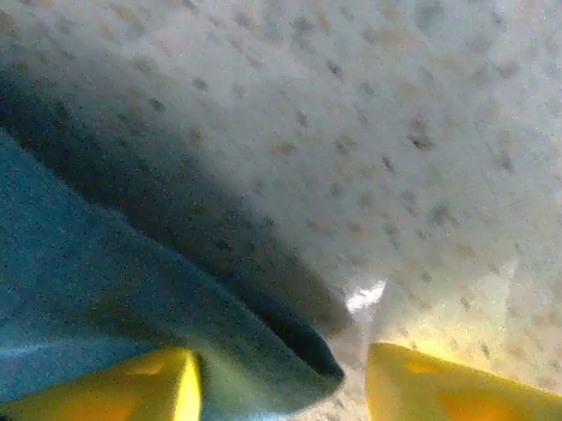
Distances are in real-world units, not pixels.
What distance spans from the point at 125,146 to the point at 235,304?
0.03 m

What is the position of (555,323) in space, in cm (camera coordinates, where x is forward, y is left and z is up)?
(8.2, -4.7, -1.9)

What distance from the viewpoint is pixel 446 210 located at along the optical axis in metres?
0.08

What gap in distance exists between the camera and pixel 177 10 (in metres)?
0.07

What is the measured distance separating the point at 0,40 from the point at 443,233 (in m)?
0.08

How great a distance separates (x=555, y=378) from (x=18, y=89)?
11.1cm

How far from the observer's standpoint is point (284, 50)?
7.0 cm

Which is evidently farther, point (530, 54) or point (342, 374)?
point (342, 374)

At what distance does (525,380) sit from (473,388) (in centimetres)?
2.4

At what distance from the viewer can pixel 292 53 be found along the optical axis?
70 millimetres

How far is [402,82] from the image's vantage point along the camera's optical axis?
0.225 ft

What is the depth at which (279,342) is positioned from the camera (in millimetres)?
87

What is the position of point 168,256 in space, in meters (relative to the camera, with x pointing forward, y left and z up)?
(0.083, 0.020, -0.008)

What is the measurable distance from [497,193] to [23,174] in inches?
3.01

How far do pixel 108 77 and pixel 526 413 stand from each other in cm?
8.1

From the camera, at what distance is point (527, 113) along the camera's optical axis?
6.7 cm

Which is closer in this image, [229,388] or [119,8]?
[119,8]

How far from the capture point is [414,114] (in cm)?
7.1

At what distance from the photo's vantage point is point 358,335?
0.301 ft

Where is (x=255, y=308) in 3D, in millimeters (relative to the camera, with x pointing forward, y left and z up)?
(93, 5, -19)

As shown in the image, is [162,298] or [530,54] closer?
[530,54]
